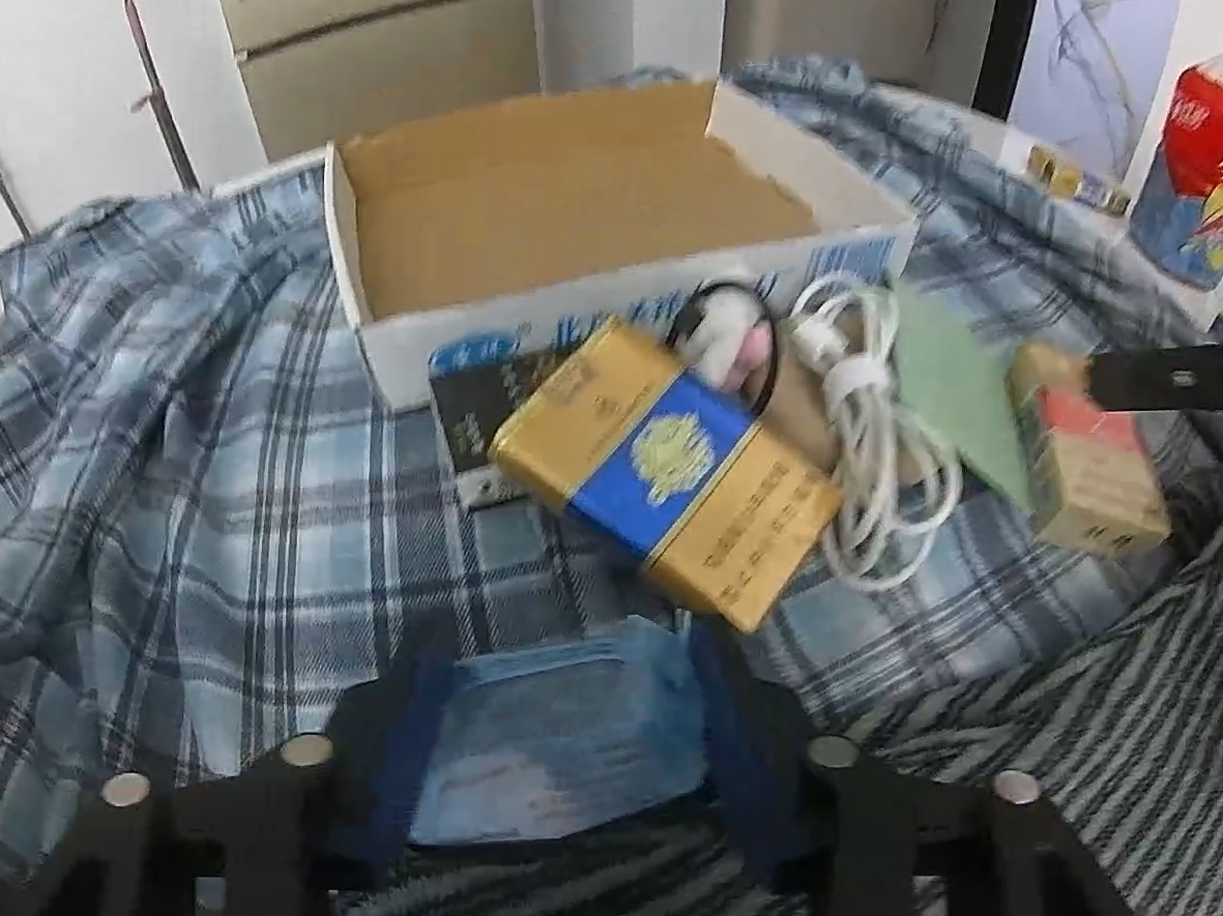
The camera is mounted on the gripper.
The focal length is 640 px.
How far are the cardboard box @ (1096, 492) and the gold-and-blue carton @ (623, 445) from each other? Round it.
Best guess: 17 centimeters.
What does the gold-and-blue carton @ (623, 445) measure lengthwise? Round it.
Maybe 9 centimeters.
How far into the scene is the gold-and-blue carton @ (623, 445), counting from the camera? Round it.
Approximately 17 centimeters.
